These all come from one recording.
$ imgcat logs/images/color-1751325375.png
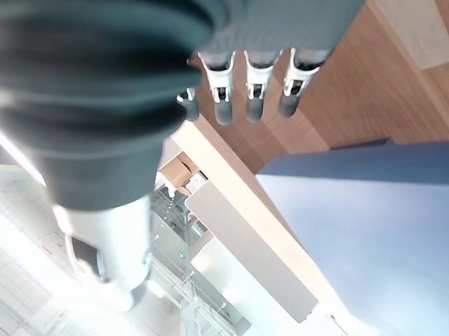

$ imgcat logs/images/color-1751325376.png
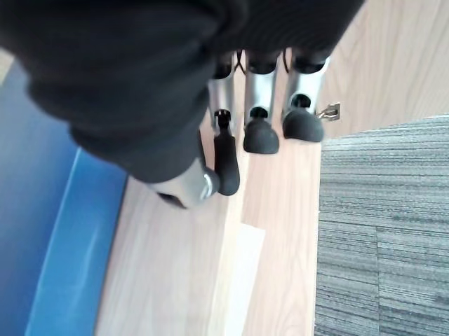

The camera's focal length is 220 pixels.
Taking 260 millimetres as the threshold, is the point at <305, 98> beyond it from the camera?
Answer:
no
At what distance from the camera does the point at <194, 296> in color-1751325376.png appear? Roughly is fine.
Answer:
109 millimetres from the camera.
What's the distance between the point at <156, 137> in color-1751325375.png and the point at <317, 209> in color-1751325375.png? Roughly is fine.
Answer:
Somewhere around 188 millimetres.
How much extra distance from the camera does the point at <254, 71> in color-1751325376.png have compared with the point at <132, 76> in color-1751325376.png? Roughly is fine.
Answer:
by 70 millimetres
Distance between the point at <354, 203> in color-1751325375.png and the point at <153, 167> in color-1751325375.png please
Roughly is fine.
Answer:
Just about 171 millimetres.
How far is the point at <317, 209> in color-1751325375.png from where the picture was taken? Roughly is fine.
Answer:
Looks like 214 millimetres.
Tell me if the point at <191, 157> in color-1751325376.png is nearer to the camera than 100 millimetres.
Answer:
yes
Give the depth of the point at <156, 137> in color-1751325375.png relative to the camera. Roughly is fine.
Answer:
The camera is 74 millimetres from the point at <156, 137> in color-1751325375.png.
